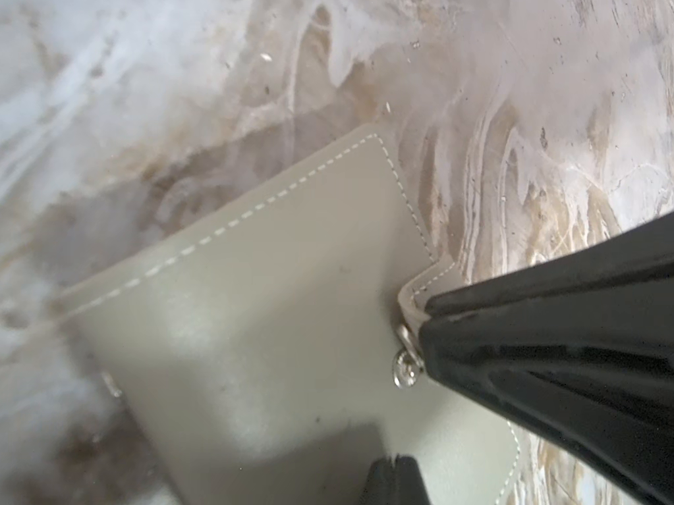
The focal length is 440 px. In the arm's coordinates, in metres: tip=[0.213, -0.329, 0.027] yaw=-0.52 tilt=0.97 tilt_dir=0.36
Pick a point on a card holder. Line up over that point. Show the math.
Card holder: pixel (261, 313)
Going straight down, the gripper lands at: (337, 474)
Offset right in the image ≈ -0.031 m
Offset up in the image ≈ 0.034 m
Image right, in the arm's axes = (cos(yaw), sin(yaw)) = (cos(-0.52), sin(-0.52)) = (0.868, -0.497)
Image up, in the arm's axes = (-sin(yaw), cos(yaw)) = (0.497, 0.868)
Move = offset right · image right + offset up · image up = -0.031 · (0.868, -0.497) + 0.034 · (0.497, 0.868) = (-0.010, 0.045) m
Goal = tip + move = (0.213, -0.329) + (-0.010, 0.045) = (0.203, -0.284) m
Distance to move = √((-0.010)² + 0.045²) = 0.046 m
Lined up before moving (within 0.02 m)? 0.046 ≥ 0.02, so no
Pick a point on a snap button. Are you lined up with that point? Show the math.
Snap button: pixel (404, 367)
Going straight down, the gripper lands at: (337, 474)
Offset right in the image ≈ 0.006 m
Offset up in the image ≈ 0.024 m
Image right, in the arm's axes = (cos(yaw), sin(yaw)) = (cos(-0.52), sin(-0.52)) = (0.868, -0.497)
Image up, in the arm's axes = (-sin(yaw), cos(yaw)) = (0.497, 0.868)
Move = offset right · image right + offset up · image up = 0.006 · (0.868, -0.497) + 0.024 · (0.497, 0.868) = (0.017, 0.018) m
Goal = tip + move = (0.213, -0.329) + (0.017, 0.018) = (0.230, -0.311) m
Distance to move = √(0.017² + 0.018²) = 0.025 m
Lined up (within 0.02 m)? 0.025 ≥ 0.02, so no
